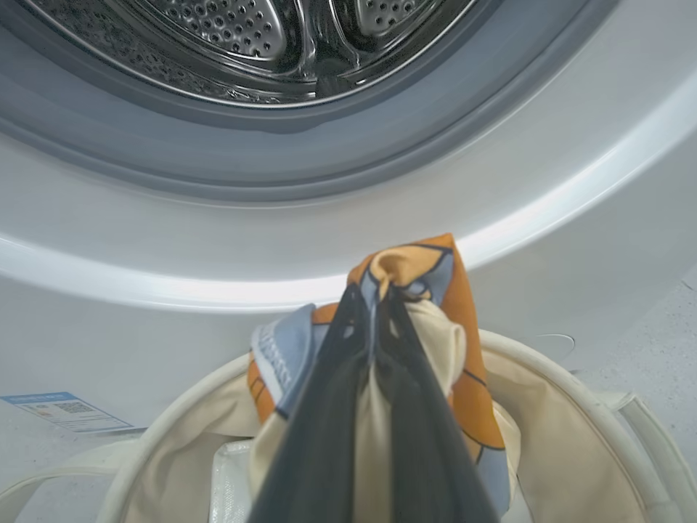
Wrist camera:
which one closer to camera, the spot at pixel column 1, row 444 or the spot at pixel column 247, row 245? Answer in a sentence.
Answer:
Between the spot at pixel column 1, row 444 and the spot at pixel column 247, row 245, the lens is nearest to the spot at pixel column 247, row 245.
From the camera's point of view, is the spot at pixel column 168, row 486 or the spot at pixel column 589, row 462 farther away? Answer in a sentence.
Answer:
Of the pair the spot at pixel column 589, row 462 and the spot at pixel column 168, row 486, the one farther out is the spot at pixel column 168, row 486.
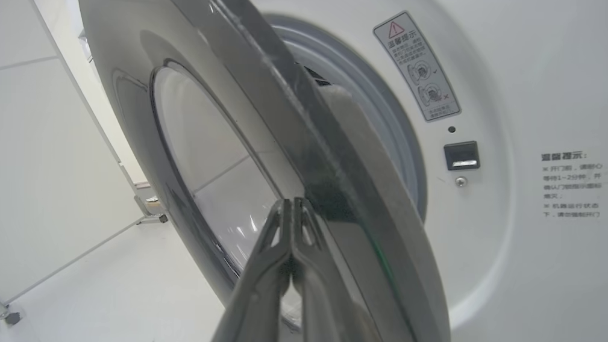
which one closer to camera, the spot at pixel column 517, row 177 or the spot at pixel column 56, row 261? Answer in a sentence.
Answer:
Between the spot at pixel column 517, row 177 and the spot at pixel column 56, row 261, the lens is nearest to the spot at pixel column 517, row 177.
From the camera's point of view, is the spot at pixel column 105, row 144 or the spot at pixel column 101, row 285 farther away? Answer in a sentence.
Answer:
Of the pair the spot at pixel column 101, row 285 and the spot at pixel column 105, row 144, the one farther out is the spot at pixel column 105, row 144.
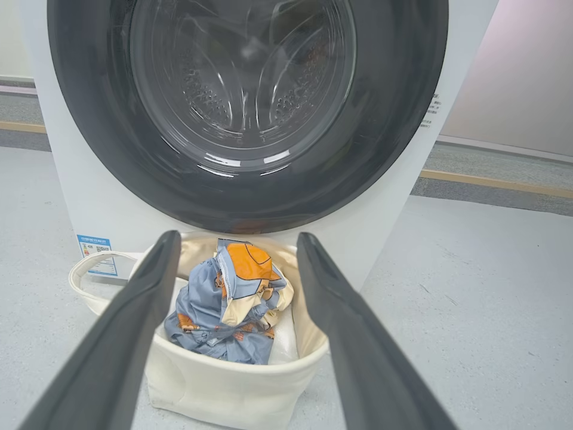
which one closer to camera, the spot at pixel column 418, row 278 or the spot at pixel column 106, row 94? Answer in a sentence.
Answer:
Between the spot at pixel column 418, row 278 and the spot at pixel column 106, row 94, the lens is nearest to the spot at pixel column 106, row 94.
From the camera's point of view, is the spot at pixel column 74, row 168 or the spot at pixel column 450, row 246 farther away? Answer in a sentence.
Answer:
Of the pair the spot at pixel column 450, row 246 and the spot at pixel column 74, row 168, the one farther out is the spot at pixel column 450, row 246.
